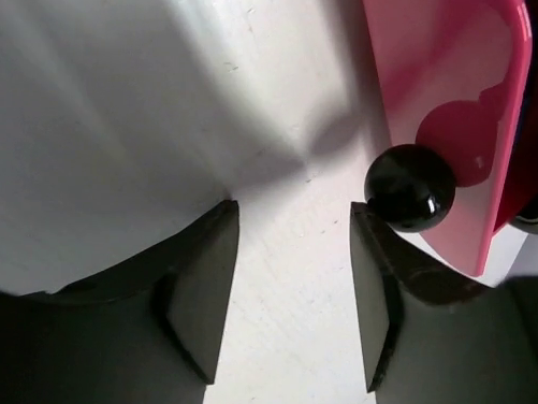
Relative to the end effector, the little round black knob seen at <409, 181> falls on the right.
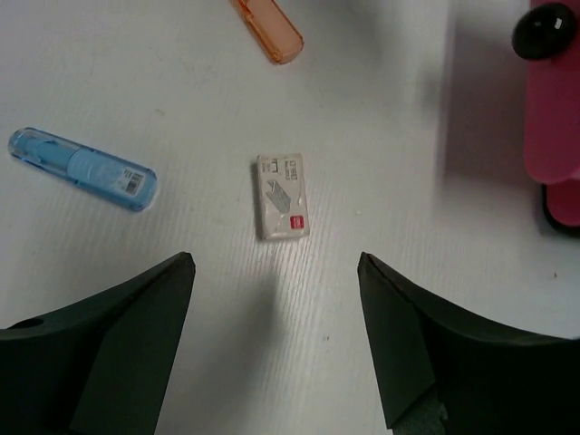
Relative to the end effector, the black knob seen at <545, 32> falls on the right.
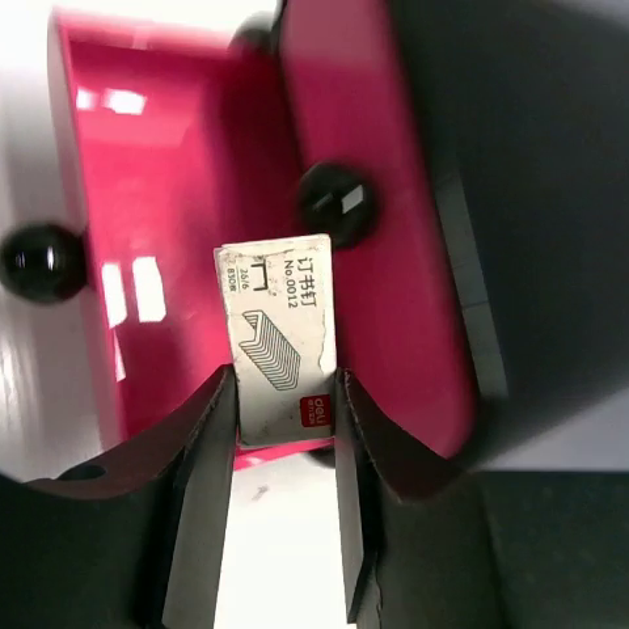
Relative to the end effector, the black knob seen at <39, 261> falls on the left.
